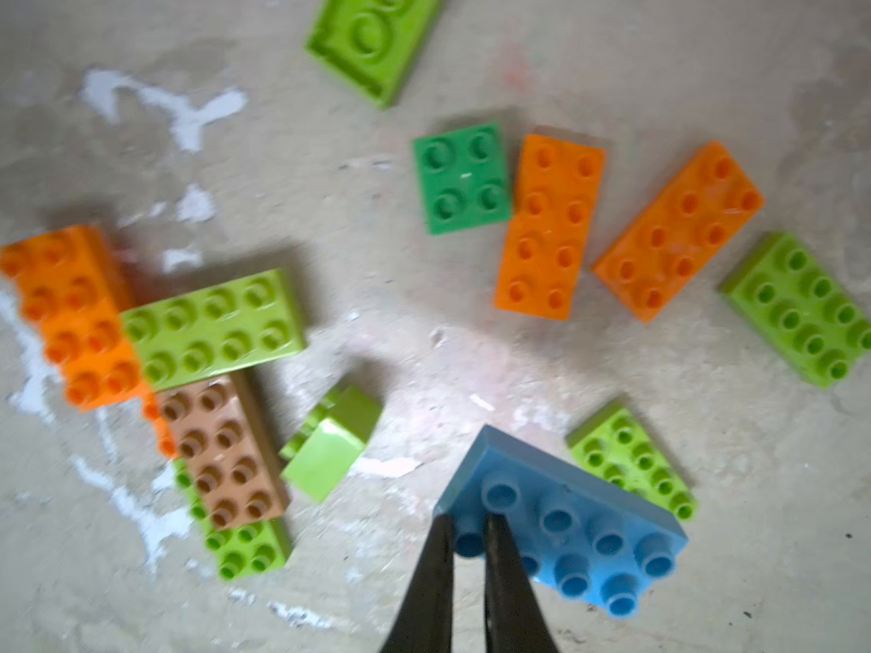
**Question:** The blue brick located at (568,527) sits on which side of the fingers, left or right?
**Answer:** right

